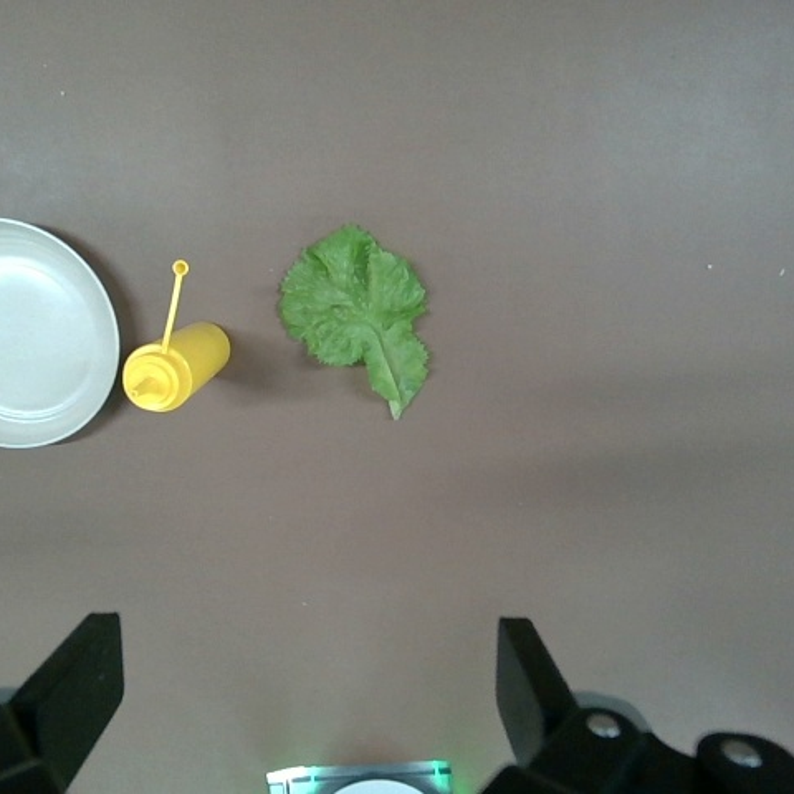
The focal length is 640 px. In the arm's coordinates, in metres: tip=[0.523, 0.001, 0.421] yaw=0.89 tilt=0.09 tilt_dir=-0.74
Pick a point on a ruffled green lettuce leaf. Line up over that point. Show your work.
Ruffled green lettuce leaf: at (359, 313)
Spot straight below the gripper: (343, 369)
Offset right in the image ≈ 0.015 m
Offset up in the image ≈ 0.052 m
Image right, in the arm's axes = (cos(yaw), sin(yaw)) = (cos(0.89), sin(0.89)) = (0.629, 0.777)
Image up, in the arm's axes = (-sin(yaw), cos(yaw)) = (-0.777, 0.629)
Move = offset right * image right + offset up * image up = 0.015 * (0.629, 0.777) + 0.052 * (-0.777, 0.629) = (-0.031, 0.044) m
Target = tip + move = (0.523, 0.001) + (-0.031, 0.044) = (0.492, 0.045) m
Length of the move = sqrt((-0.031)^2 + 0.044^2) = 0.054 m
Lined up before moving (within 0.02 m)? 0.054 >= 0.02, so no
